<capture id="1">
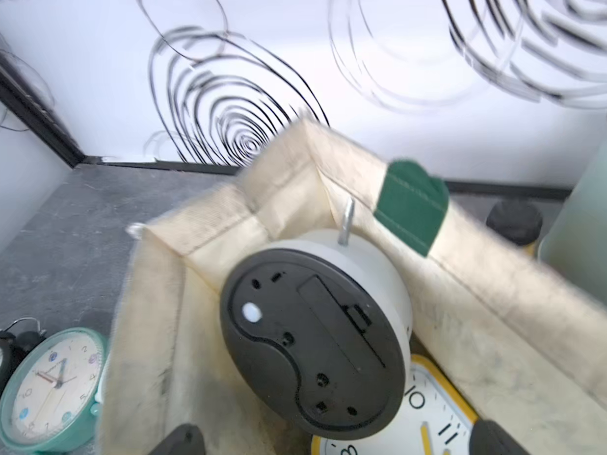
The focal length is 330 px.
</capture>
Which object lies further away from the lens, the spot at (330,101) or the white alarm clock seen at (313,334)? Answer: The spot at (330,101).
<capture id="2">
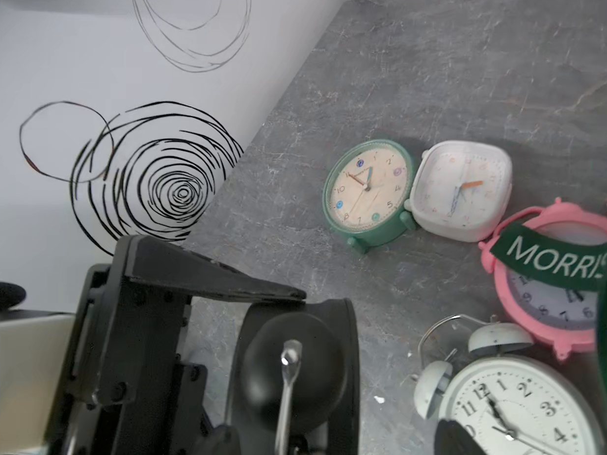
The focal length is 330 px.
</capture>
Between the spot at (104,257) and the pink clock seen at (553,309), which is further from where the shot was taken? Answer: The spot at (104,257).
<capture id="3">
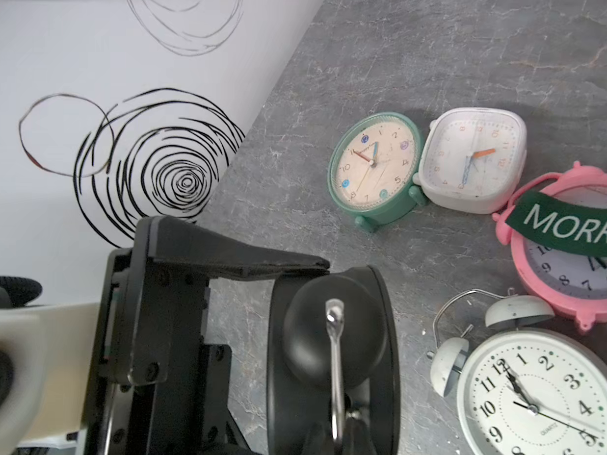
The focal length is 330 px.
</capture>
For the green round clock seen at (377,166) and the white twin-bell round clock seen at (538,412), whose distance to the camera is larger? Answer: The green round clock.
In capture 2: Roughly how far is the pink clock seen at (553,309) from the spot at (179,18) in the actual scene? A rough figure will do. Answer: Roughly 650 millimeters.
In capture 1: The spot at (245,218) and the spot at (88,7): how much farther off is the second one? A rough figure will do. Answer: Roughly 298 millimeters.
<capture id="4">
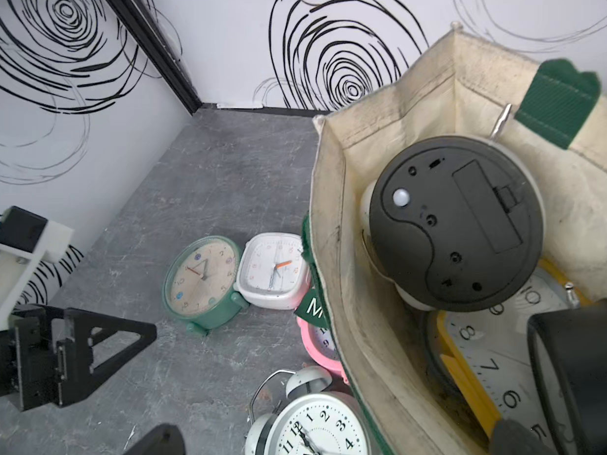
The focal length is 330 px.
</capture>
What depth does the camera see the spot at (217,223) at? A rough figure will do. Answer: Roughly 577 millimeters.
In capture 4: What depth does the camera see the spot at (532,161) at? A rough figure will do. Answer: Roughly 208 millimeters.
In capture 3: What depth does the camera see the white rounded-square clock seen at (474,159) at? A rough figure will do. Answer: Roughly 308 millimeters.
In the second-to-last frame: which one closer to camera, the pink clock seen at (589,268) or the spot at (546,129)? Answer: The pink clock seen at (589,268).
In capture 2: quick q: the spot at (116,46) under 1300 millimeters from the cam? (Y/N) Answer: Y.
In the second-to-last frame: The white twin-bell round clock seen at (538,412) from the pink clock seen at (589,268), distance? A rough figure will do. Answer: Roughly 110 millimeters.
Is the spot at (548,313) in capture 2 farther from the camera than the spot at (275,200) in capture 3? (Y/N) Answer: N.
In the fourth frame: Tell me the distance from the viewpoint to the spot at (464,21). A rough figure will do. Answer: Roughly 430 millimeters.
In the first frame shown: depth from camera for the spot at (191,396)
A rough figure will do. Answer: Roughly 178 millimeters.
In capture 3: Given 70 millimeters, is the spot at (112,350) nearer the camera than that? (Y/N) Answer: N.
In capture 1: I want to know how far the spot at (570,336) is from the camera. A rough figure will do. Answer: Roughly 117 millimeters.
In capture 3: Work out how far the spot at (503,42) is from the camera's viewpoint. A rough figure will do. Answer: Roughly 371 millimeters.
